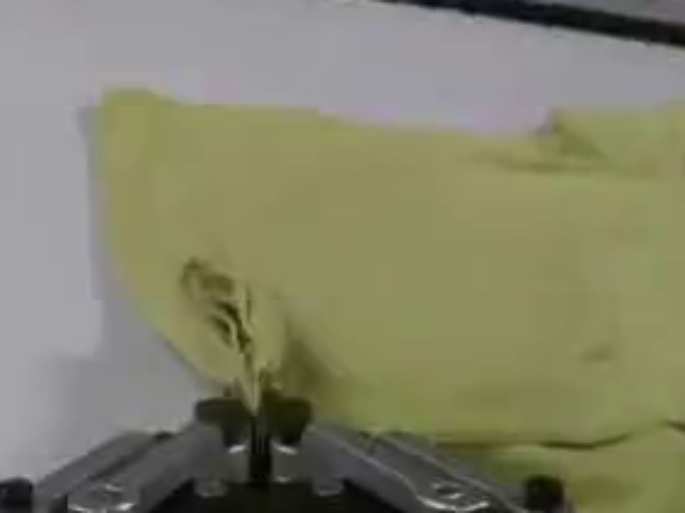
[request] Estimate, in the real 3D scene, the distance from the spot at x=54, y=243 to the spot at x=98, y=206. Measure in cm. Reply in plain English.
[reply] I'd say 3.4 cm.
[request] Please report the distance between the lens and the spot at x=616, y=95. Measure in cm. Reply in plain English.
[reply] Its depth is about 63.2 cm.
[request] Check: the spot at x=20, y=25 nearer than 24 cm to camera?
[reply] No
